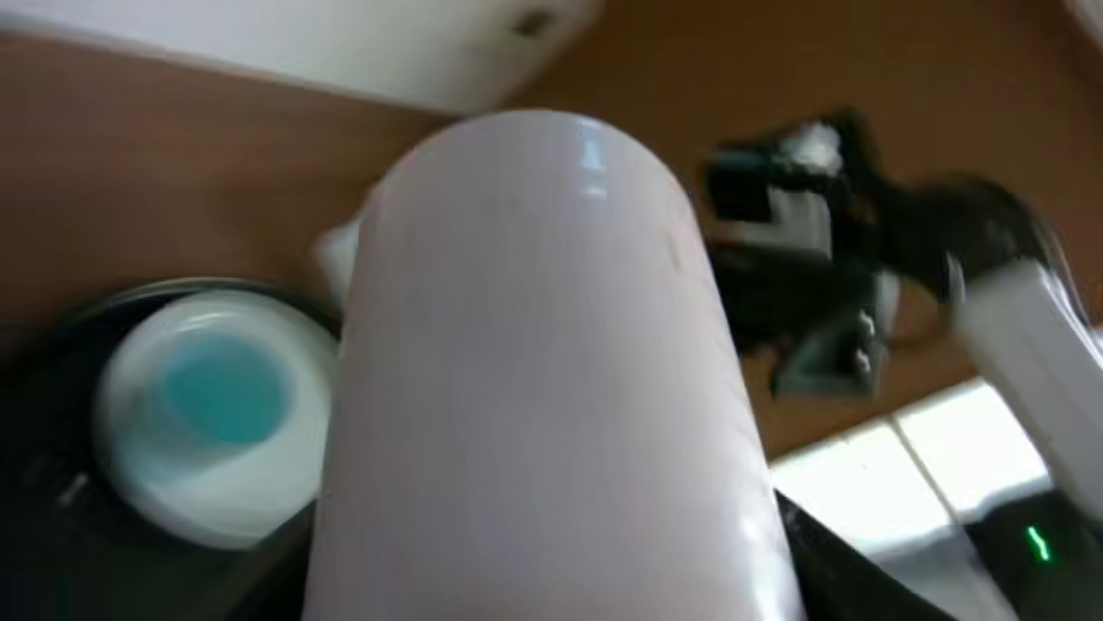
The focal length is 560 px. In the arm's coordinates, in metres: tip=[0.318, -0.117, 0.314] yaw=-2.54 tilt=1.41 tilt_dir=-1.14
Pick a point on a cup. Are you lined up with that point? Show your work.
Cup: pixel (536, 380)
Going straight down, the gripper lands at: (546, 509)
Offset right in the image ≈ -0.027 m
Offset up in the image ≈ -0.004 m
Image right, in the arm's axes = (cos(yaw), sin(yaw)) = (cos(-2.54), sin(-2.54)) = (-0.824, -0.566)
Image up, in the arm's axes = (-sin(yaw), cos(yaw)) = (0.566, -0.824)
Move = offset right * image right + offset up * image up = -0.027 * (-0.824, -0.566) + (-0.004) * (0.566, -0.824) = (0.020, 0.019) m
New position = tip + move = (0.318, -0.117) + (0.020, 0.019) = (0.338, -0.098) m
Length of the move = sqrt(0.020^2 + 0.019^2) = 0.028 m
Lined up (within 0.02 m)? 0.028 >= 0.02, so no
